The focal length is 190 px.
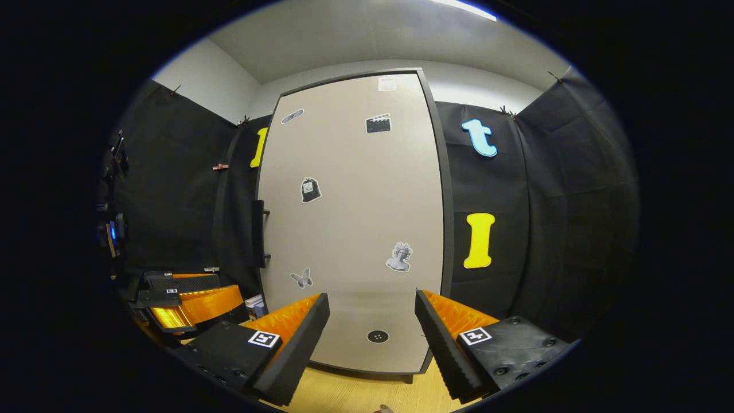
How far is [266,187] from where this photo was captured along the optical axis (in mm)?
397

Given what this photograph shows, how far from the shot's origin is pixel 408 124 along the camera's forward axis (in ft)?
1.104

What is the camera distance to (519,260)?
2.324ft

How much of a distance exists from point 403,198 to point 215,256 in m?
1.203

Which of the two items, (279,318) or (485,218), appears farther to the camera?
(485,218)

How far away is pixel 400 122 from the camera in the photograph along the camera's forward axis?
1.116 feet

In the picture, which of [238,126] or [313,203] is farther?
[238,126]

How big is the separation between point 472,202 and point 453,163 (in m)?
0.233

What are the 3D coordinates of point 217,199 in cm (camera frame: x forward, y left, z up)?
(87.9, 96.2, 8.3)

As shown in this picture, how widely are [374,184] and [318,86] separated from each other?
373 millimetres

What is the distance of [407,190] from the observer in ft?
1.071

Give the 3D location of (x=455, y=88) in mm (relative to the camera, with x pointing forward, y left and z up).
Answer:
(941, -625, 1007)

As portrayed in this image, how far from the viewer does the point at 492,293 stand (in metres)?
0.718

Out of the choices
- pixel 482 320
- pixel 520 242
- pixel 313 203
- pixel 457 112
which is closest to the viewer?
pixel 482 320

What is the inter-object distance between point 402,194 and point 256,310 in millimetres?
639

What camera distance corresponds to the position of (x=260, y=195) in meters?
0.402

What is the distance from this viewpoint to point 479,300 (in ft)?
2.385

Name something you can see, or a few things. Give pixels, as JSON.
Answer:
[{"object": "tall beige sticker-dotted cabinet door", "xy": [355, 229]}]
